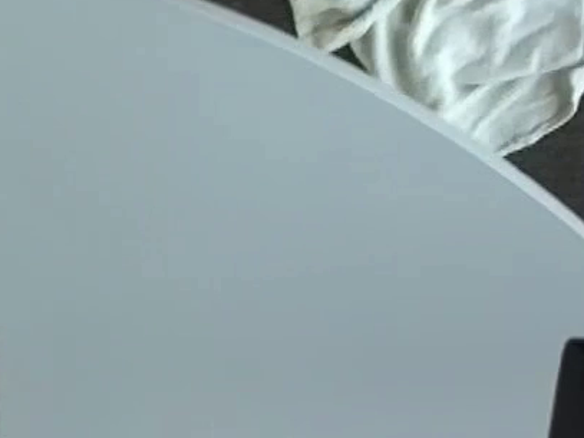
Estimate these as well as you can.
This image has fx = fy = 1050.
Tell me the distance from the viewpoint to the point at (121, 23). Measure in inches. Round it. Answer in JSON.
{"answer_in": 16}

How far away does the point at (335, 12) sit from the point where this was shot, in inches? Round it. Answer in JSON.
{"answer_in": 46}

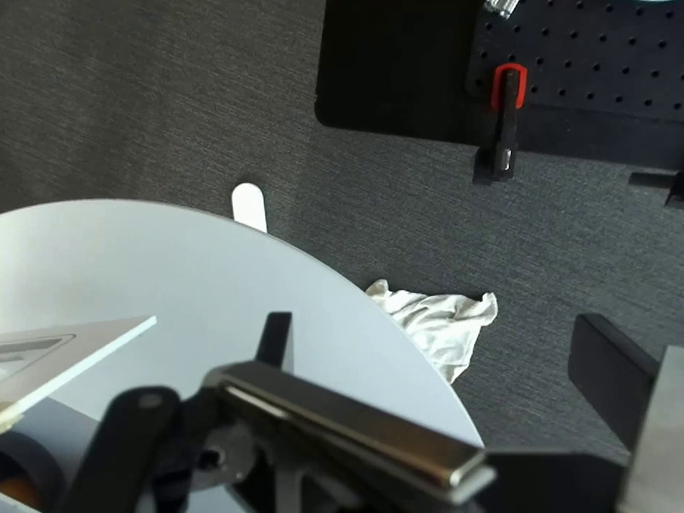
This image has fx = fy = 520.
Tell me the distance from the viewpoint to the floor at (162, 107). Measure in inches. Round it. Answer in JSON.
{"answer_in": 52}

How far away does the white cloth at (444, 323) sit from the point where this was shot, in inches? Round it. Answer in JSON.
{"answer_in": 54}

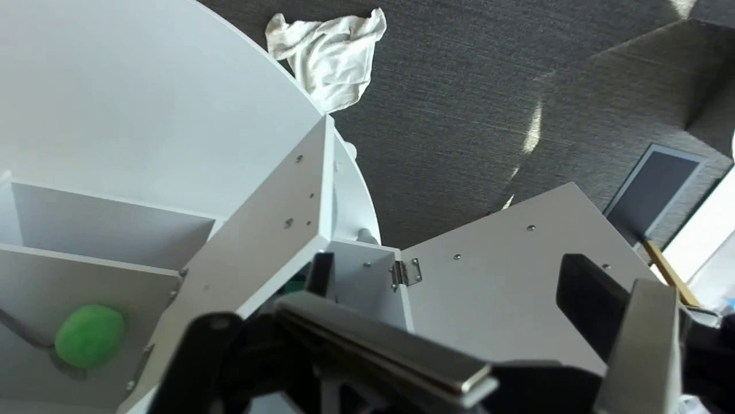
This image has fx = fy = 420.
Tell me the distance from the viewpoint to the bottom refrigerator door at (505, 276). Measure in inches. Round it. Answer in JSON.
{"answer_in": 20}

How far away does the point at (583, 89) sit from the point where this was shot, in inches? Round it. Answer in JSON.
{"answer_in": 54}

